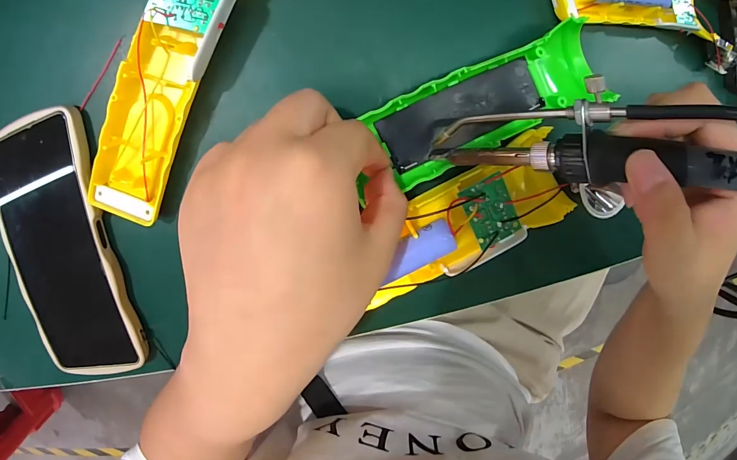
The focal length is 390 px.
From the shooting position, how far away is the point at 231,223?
0.120 m

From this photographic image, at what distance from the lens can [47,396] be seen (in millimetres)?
928

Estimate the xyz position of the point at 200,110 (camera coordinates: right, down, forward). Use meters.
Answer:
(-0.082, -0.061, 0.174)

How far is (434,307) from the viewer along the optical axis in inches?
9.13

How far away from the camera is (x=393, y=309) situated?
225 mm

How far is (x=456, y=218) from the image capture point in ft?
0.626

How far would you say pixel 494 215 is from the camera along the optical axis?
192mm

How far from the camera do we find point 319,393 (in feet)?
1.024

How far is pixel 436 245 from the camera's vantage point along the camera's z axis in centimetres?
18.7

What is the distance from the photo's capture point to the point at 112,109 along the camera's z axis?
0.507ft
